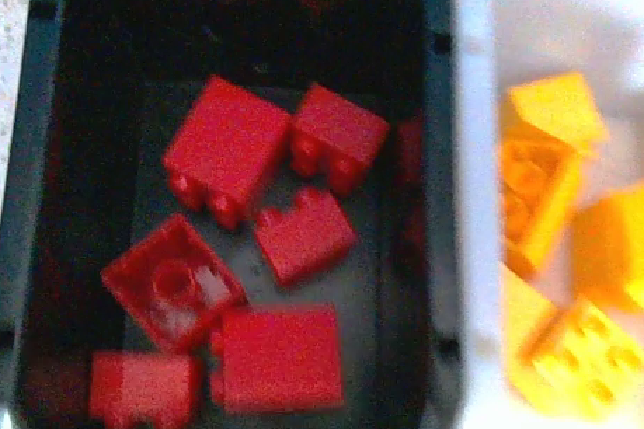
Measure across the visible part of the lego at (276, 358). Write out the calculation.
Physical span: about 4.0 cm
Edges: (217, 360), (339, 357)
Span in pixels = sqrt((339 - 217)^2 + (360 - 357)^2) = 122 px
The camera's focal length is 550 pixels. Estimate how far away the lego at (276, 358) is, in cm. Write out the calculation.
Depth = focal length * physical span / span in pixels = 550 * 4.0 / 122 = 18.0 cm
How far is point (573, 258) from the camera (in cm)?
23.3
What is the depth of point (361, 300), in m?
0.22
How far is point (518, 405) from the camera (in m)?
0.22
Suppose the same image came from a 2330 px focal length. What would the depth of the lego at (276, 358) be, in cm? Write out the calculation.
Depth = focal length * physical span / span in pixels = 2330 * 4.0 / 122 = 76.4 cm
